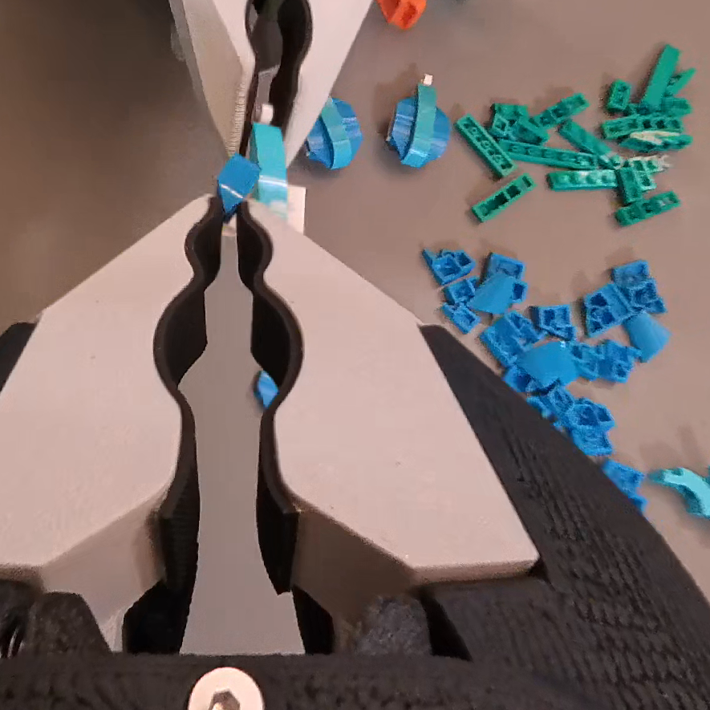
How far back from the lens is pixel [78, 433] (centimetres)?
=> Pixel [78, 433] sits about 7.6 cm away.
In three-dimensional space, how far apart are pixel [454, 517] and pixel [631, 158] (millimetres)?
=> It's about 285 mm.
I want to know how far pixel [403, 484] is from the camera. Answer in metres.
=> About 0.078 m.
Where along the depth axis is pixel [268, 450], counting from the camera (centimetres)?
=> About 7.9 cm from the camera.
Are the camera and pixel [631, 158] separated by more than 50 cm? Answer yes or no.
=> No.
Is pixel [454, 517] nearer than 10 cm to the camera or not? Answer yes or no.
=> Yes.
